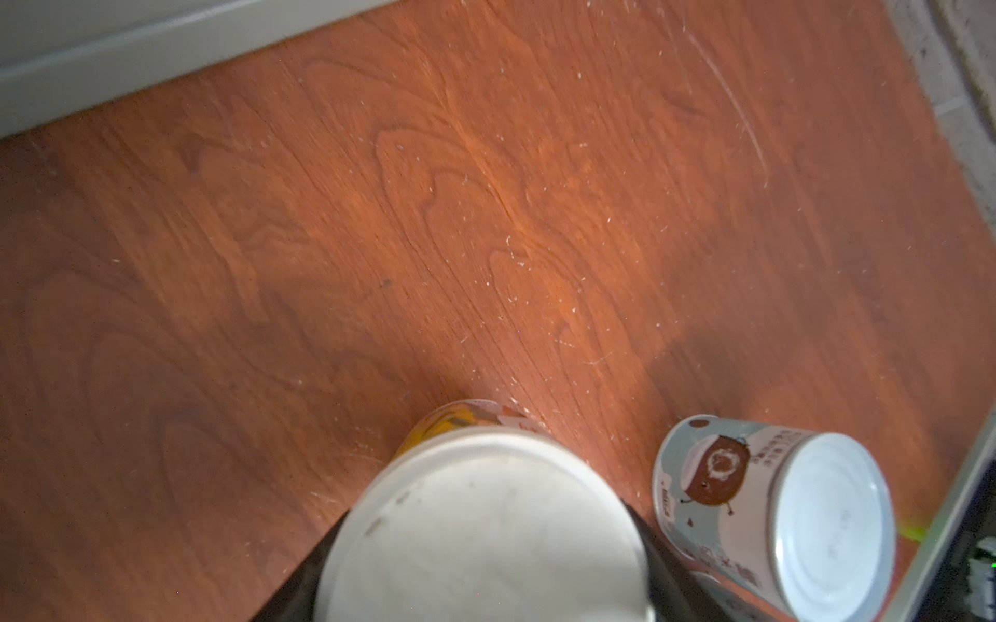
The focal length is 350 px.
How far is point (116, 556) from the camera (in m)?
0.12
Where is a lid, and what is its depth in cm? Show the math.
Position in the image: (489, 529)
Opposite edges: (343, 524), (633, 524)
Size in pixels = 633 - 343 = 290 px
Physical size ≈ 5.8 cm
Distance from the camera = focal length × physical size / size in pixels = 350 × 5.8 / 290 = 7.0 cm
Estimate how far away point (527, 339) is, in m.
0.18
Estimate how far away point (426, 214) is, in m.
0.17
